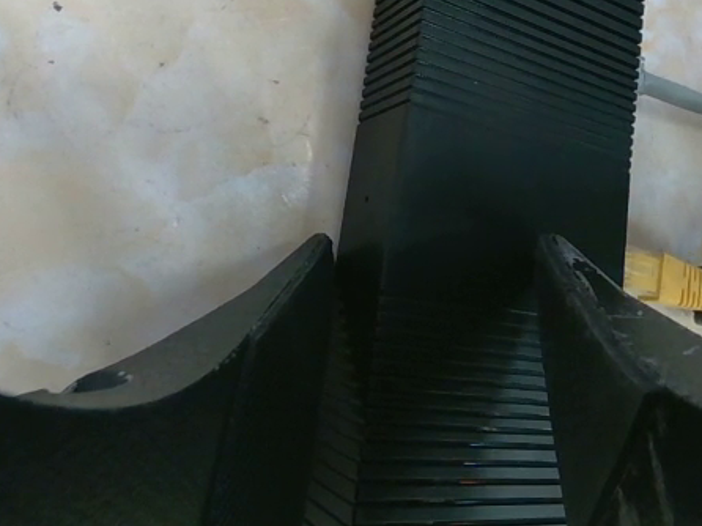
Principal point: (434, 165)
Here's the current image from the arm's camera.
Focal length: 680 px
vector from the fingertips to the yellow plug, camera axes (x right, y down, z forward), in centimetres?
[6.2, 1.2, 3.5]
